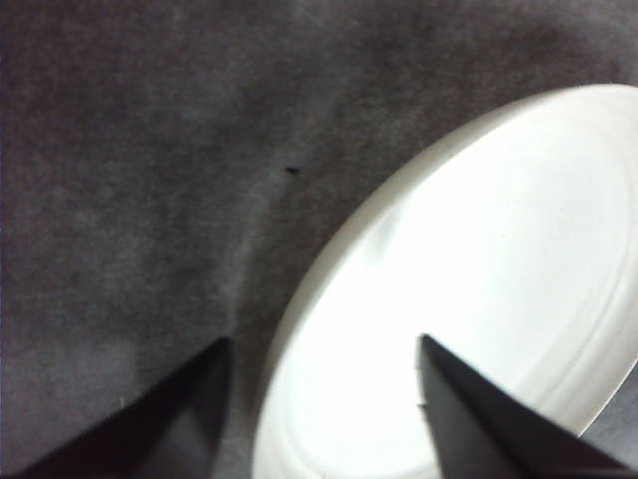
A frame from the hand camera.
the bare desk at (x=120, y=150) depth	100 mm
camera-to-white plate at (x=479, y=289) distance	179 mm
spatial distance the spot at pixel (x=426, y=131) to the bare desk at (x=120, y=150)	84 mm
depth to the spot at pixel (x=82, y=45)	89 mm
